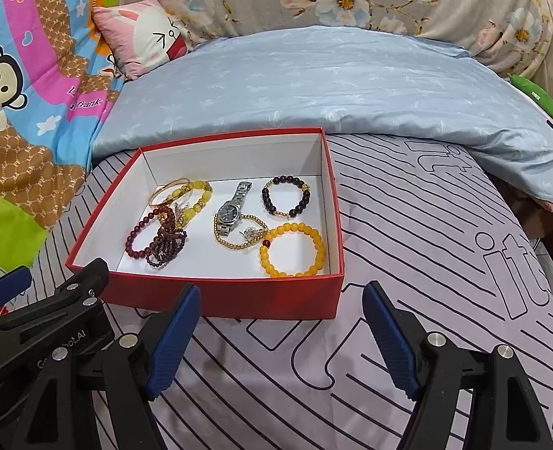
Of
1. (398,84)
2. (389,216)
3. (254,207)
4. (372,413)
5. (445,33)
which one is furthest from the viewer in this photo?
(445,33)

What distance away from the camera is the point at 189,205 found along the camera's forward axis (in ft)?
0.979

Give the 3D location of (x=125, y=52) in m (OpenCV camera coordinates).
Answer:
(-0.526, -0.589, 0.651)

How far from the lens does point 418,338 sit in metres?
0.074

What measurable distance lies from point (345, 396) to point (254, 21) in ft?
3.912

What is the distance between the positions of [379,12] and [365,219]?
103.3 centimetres

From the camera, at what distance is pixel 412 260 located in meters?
0.218

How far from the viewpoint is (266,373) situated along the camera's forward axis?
6.78 inches

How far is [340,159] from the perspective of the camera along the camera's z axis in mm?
330

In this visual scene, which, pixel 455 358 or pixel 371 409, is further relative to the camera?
pixel 371 409

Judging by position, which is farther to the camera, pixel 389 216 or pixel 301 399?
pixel 389 216

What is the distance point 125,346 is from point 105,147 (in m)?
0.472

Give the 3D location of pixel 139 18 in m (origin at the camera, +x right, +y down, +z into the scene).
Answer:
(-0.497, -0.734, 0.625)

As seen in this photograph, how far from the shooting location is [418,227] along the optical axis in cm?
24.2

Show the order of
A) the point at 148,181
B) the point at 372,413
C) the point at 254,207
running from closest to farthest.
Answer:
1. the point at 372,413
2. the point at 254,207
3. the point at 148,181

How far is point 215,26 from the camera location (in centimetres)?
86.3

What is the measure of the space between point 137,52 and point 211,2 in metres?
0.387

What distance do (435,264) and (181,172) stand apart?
0.309 metres

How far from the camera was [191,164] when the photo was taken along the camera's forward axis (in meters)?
0.310

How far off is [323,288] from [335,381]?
76mm

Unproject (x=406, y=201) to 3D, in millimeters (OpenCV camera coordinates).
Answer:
(145, -26, 268)

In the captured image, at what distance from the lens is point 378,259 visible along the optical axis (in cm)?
22.5

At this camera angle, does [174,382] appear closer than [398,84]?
Yes
